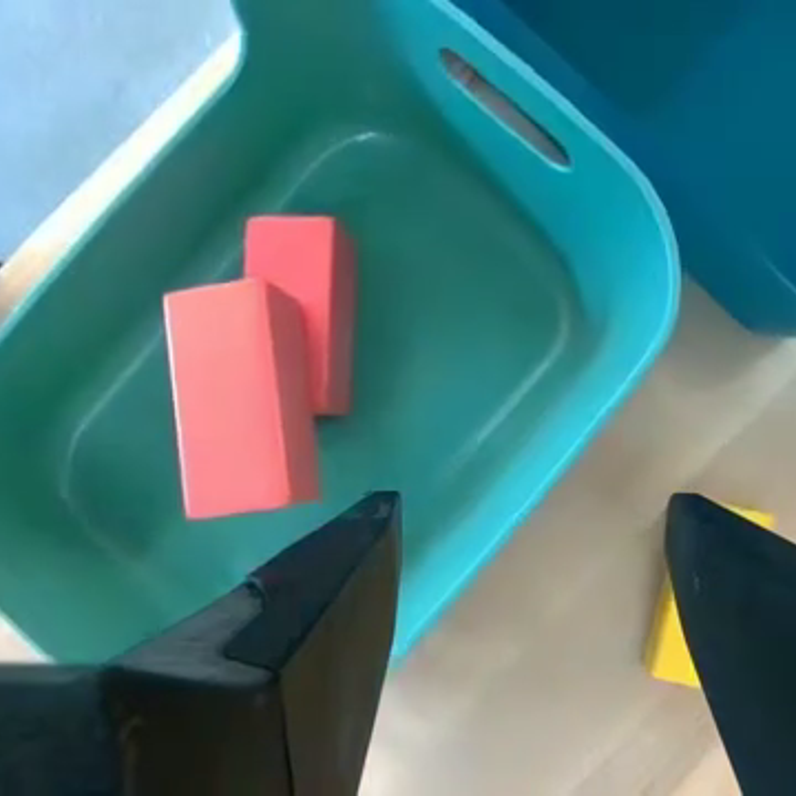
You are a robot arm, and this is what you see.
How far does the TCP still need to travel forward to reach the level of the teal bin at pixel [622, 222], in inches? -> 3.7 inches
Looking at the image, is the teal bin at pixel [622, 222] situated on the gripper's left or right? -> right
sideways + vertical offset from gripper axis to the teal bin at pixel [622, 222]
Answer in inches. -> right by 1.0 inches, up by 1.4 inches
